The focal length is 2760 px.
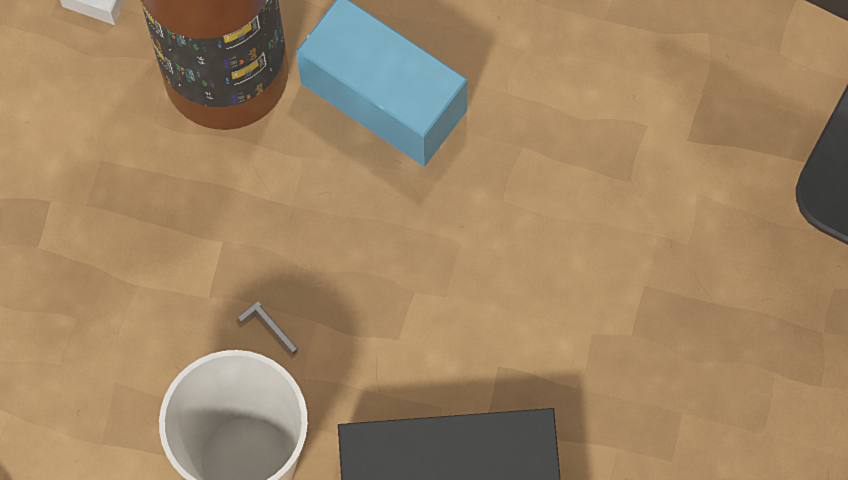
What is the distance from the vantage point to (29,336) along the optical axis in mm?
1620

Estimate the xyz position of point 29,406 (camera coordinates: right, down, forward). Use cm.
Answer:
(-23.0, 9.7, 160.8)

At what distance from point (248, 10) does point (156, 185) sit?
184 mm

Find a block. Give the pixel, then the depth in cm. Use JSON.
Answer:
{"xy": [382, 80], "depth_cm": 160.5}

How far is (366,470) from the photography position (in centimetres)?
154.4

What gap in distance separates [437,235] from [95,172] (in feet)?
0.683

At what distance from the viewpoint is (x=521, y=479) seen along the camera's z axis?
1542 mm

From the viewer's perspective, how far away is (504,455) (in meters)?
1.546

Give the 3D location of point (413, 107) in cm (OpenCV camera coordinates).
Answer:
(-0.6, -7.7, 160.0)

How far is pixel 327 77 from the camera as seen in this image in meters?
1.617

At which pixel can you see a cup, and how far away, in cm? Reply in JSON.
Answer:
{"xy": [233, 419], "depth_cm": 159.9}

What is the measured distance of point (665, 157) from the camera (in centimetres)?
165.0

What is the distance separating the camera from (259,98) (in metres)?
1.628

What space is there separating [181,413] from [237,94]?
0.196 m

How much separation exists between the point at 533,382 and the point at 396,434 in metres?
0.102

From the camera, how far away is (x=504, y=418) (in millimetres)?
1552
